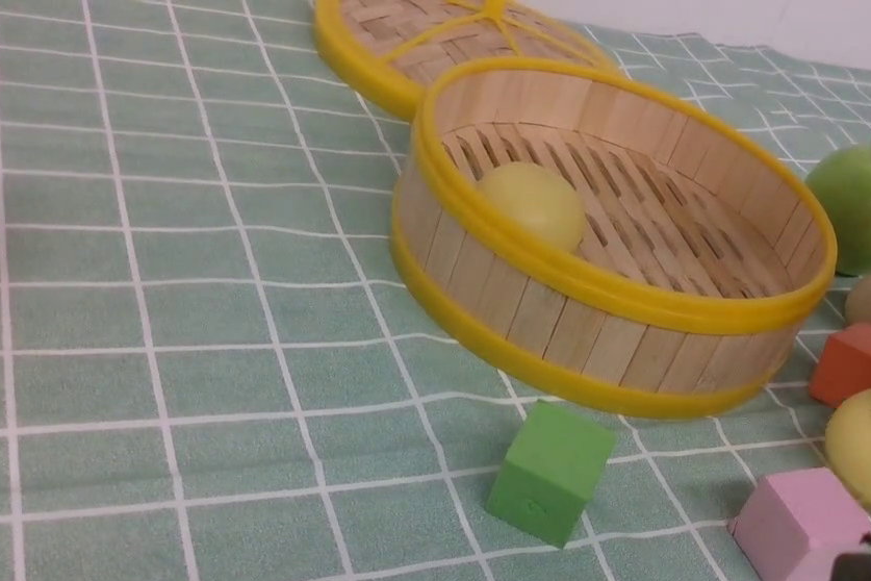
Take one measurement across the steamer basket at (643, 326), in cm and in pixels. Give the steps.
Physical size ≈ 19.5 cm
Edges: (412, 145), (794, 336)
Apparent size = √((794 − 412)² + (336 − 145)²) = 427 px
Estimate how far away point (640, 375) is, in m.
0.410
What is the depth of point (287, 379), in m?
0.369
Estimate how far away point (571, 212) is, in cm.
42.5
